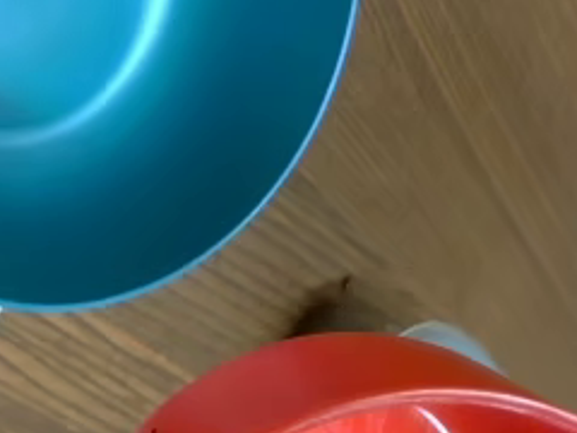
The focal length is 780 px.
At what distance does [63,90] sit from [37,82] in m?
0.010

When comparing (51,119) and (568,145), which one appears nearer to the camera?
(51,119)

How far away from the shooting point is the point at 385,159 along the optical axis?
46.1cm

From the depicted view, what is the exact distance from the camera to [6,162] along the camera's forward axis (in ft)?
0.805

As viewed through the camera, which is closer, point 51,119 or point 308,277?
point 51,119

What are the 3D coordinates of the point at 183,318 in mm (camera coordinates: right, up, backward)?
(-54, -52, -396)

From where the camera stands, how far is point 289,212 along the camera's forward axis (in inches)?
16.62

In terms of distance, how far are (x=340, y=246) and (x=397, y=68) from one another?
102 mm

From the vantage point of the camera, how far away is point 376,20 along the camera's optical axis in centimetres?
41.4

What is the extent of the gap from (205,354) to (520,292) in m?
0.303

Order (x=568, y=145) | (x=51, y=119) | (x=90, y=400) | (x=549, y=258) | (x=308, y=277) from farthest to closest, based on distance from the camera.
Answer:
(x=549, y=258) → (x=568, y=145) → (x=308, y=277) → (x=90, y=400) → (x=51, y=119)

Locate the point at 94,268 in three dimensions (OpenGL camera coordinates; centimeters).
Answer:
(-5.8, -1.6, -23.0)

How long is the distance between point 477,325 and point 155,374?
291 mm

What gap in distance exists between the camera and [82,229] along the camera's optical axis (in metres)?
0.242

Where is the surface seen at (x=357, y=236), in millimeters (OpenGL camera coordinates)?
(36, -12, -470)

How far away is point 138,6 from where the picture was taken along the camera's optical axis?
26.7 centimetres

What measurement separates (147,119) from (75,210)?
45 mm

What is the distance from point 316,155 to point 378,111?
4.7cm

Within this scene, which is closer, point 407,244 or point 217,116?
point 217,116

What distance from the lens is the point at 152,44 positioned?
0.892 ft

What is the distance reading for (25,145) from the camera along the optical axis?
25.2 centimetres

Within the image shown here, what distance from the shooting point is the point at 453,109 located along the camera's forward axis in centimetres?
48.8

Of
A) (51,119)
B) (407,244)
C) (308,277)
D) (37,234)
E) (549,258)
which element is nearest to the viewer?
(37,234)
